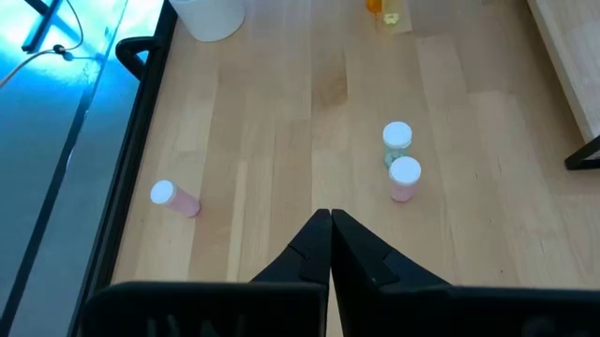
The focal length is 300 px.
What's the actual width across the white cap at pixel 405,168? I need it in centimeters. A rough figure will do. About 3 centimetres across.
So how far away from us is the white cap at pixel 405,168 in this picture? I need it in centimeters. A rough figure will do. It's roughly 27 centimetres from the lens.
